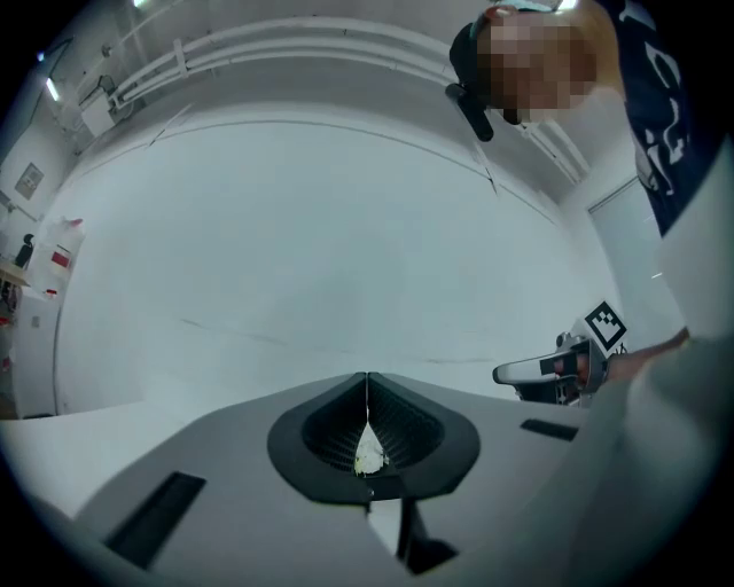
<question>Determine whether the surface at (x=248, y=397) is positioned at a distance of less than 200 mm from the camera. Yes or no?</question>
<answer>no</answer>
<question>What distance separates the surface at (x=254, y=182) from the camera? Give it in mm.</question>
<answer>538 mm</answer>
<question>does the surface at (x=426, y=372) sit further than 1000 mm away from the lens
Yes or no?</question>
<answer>no</answer>
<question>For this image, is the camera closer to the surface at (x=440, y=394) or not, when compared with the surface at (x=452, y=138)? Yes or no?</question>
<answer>yes</answer>
